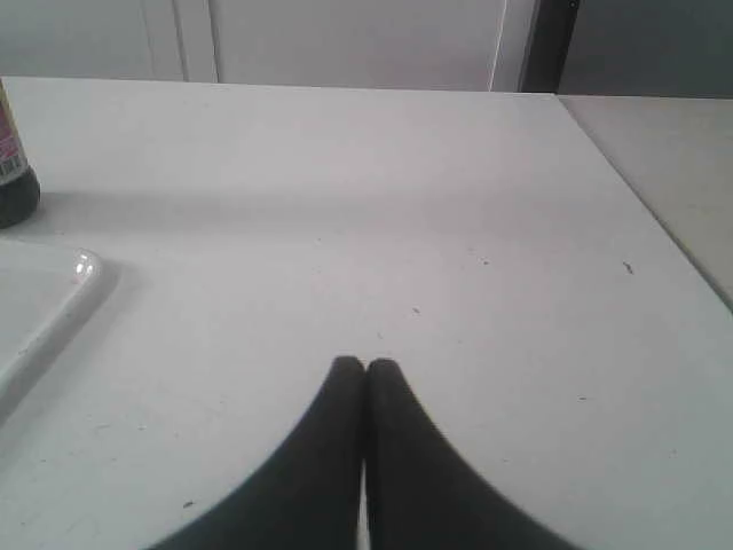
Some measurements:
Q1. Tell me whether the bottle near 18,183 is left or right of the end effector.
A1. Left.

Q2. Advance the TCP 510 mm along its approach direction: would it remain short of the bottle near 18,183? (yes/no)
A2. No.

